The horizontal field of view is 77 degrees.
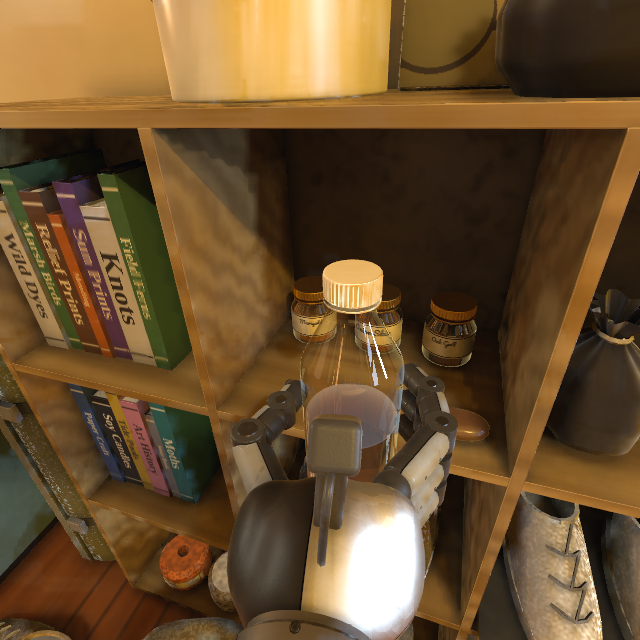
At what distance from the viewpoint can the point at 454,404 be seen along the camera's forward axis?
1.407 ft

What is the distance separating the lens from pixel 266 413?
261 millimetres

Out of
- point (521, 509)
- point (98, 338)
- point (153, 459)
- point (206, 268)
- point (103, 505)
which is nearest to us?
point (206, 268)

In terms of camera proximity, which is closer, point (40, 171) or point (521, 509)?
point (40, 171)

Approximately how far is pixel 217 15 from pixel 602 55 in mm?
233

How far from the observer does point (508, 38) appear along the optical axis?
0.23 metres

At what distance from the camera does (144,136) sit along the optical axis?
292 millimetres

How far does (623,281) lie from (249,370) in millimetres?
452

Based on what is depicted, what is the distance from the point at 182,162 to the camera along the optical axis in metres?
0.33

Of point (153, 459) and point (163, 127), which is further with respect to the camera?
point (153, 459)

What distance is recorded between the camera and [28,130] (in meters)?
0.50

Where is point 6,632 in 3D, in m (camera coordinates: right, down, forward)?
(-0.560, 0.558, 0.711)

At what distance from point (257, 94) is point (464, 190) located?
0.28 m

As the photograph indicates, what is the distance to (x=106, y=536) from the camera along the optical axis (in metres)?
0.73

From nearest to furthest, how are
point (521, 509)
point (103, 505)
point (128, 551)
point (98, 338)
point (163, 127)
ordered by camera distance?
1. point (163, 127)
2. point (98, 338)
3. point (521, 509)
4. point (103, 505)
5. point (128, 551)

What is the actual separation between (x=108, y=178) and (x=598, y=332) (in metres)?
0.47

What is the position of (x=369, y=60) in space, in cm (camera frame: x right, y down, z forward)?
(3.8, -20.0, 30.7)

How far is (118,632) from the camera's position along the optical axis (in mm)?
767

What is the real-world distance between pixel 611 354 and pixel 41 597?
110.1 cm

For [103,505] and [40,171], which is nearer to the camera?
[40,171]

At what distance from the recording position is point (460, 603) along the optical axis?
523 mm

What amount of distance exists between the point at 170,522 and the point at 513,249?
25.22 inches

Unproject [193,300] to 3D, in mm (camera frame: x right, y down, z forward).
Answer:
(-116, -18, 365)
